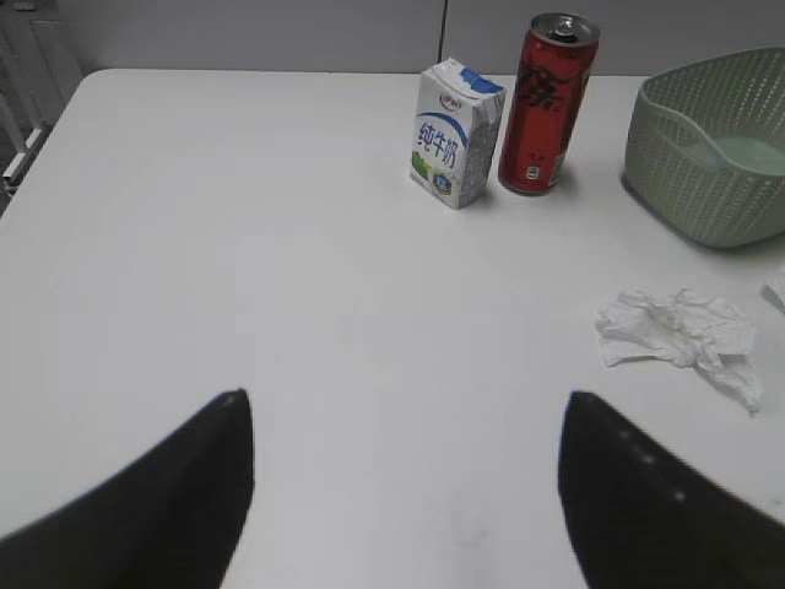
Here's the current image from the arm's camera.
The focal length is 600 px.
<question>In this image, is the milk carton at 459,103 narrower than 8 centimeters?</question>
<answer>Yes</answer>
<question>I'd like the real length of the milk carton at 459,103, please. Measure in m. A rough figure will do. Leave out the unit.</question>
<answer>0.11</answer>
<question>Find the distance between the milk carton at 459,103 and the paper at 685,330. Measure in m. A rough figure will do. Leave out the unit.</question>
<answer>0.23</answer>
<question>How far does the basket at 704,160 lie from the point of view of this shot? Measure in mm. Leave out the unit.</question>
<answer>449</answer>
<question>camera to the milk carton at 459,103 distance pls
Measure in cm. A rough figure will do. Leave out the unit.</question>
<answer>45</answer>
